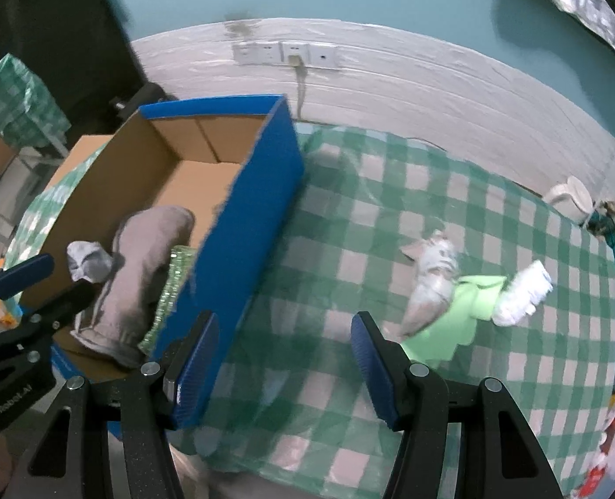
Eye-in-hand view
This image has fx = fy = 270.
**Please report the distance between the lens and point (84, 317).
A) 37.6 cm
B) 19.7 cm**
B) 19.7 cm

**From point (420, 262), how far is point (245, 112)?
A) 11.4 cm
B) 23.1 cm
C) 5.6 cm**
B) 23.1 cm

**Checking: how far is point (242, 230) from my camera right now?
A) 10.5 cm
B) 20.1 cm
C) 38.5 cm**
B) 20.1 cm

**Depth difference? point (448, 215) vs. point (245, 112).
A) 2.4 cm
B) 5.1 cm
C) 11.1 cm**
B) 5.1 cm

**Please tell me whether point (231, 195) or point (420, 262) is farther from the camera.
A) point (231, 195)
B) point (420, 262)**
B) point (420, 262)

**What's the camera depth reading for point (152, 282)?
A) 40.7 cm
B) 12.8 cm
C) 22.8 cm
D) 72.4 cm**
C) 22.8 cm

